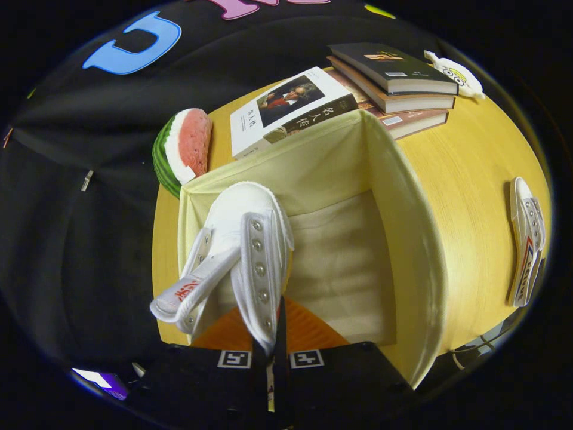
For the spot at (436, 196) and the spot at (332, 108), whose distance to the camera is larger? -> The spot at (332, 108) is farther.
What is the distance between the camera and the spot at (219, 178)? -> 0.177 m or so.
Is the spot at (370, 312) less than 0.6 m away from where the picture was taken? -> Yes.
